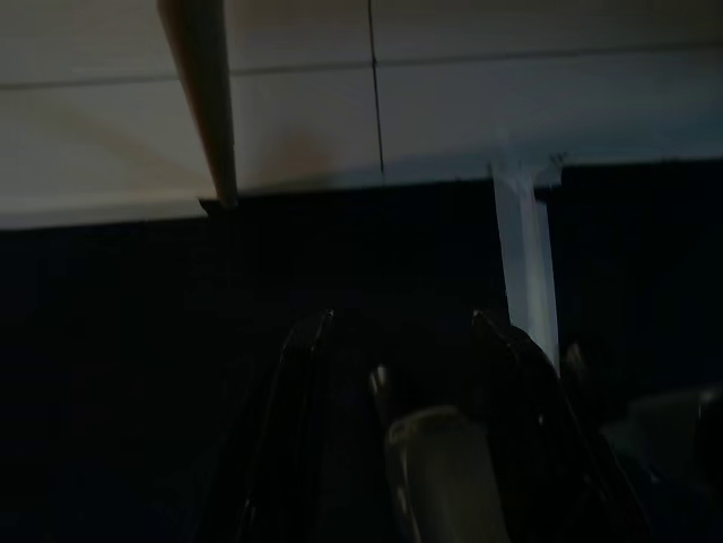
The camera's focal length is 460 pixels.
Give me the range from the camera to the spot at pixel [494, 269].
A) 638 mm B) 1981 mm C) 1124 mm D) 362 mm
A) 638 mm
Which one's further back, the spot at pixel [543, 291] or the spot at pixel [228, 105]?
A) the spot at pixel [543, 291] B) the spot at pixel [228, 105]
A) the spot at pixel [543, 291]
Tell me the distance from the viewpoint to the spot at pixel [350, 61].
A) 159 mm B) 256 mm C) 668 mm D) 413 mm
C) 668 mm
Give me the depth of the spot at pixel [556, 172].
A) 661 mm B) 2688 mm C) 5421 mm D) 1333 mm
A) 661 mm
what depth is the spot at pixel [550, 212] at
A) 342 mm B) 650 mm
B) 650 mm
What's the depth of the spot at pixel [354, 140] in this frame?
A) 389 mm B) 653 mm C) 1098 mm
B) 653 mm
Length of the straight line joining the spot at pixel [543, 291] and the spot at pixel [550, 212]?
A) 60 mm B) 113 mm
B) 113 mm
